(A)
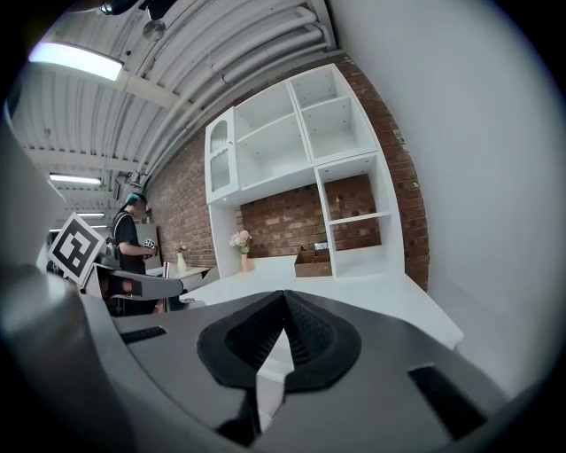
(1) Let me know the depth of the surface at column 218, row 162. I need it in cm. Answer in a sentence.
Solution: The depth at the surface at column 218, row 162 is 78.1 centimeters.
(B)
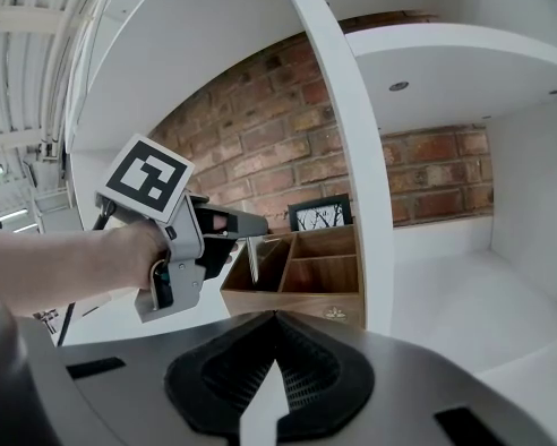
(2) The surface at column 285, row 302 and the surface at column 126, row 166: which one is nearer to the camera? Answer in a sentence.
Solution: Of the surface at column 285, row 302 and the surface at column 126, row 166, the camera is closer to the surface at column 126, row 166.
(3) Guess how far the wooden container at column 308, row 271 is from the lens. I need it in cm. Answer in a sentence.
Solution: From the lens, the wooden container at column 308, row 271 is about 23.1 centimeters away.
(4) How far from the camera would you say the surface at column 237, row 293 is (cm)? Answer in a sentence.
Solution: In this image, the depth of the surface at column 237, row 293 is roughly 22.2 centimeters.
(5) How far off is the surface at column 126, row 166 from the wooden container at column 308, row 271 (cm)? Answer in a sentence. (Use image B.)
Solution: From the wooden container at column 308, row 271 to the surface at column 126, row 166 it is 23.4 centimeters.
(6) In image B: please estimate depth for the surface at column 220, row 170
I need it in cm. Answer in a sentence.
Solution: The depth of the surface at column 220, row 170 is 47.4 centimeters.
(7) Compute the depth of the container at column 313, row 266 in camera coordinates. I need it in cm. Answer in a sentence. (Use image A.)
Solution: From the look of it, the container at column 313, row 266 is 63.3 centimeters from the camera.
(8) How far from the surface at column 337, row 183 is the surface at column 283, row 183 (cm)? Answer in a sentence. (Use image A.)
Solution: The 3D distance between the surface at column 283, row 183 and the surface at column 337, row 183 comes to 36.2 centimeters.
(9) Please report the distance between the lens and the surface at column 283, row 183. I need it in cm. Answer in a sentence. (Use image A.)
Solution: The camera's distance to the surface at column 283, row 183 comes out to 70.8 centimeters.
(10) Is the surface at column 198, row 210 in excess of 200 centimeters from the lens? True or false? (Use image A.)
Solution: false
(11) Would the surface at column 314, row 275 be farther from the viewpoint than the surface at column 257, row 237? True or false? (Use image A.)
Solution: false
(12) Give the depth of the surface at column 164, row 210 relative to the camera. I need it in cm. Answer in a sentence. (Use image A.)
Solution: From where the picture was taken, the surface at column 164, row 210 is about 188.7 centimeters away.
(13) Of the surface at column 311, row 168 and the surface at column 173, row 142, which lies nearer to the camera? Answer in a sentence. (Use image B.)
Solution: Between the surface at column 311, row 168 and the surface at column 173, row 142, the one that comes first in depth is the surface at column 311, row 168.
